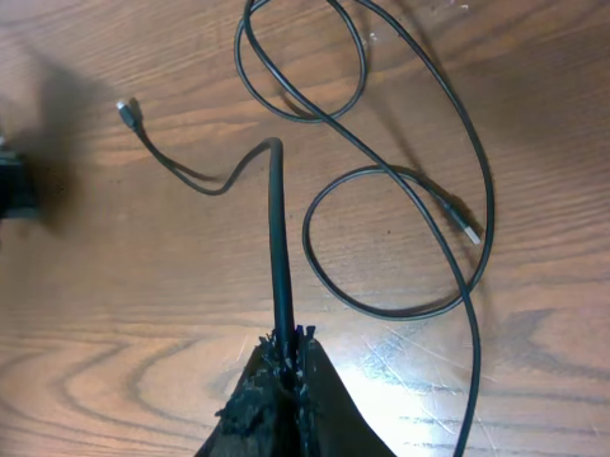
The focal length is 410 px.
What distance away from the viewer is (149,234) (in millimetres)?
391

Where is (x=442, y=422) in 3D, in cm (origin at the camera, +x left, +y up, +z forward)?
(-9.7, -13.7, 29.7)

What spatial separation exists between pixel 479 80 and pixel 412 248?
13.1 cm

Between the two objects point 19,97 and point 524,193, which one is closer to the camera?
point 524,193

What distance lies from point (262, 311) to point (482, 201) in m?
0.191

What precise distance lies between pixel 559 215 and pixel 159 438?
37.6 centimetres

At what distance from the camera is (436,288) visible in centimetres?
30.6

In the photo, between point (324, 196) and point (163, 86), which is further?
point (163, 86)

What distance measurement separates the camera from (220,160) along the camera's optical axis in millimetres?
372

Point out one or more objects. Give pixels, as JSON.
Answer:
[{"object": "black cable", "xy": [280, 229]}]

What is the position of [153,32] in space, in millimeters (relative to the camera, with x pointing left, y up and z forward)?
(155, 201, 409)

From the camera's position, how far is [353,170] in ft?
1.086

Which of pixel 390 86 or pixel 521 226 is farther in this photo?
pixel 390 86

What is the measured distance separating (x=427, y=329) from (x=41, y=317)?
398 mm

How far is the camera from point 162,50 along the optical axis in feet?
1.325

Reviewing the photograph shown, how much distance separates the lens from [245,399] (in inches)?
2.82

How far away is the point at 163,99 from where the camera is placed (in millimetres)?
398

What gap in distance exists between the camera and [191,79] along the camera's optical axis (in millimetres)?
389
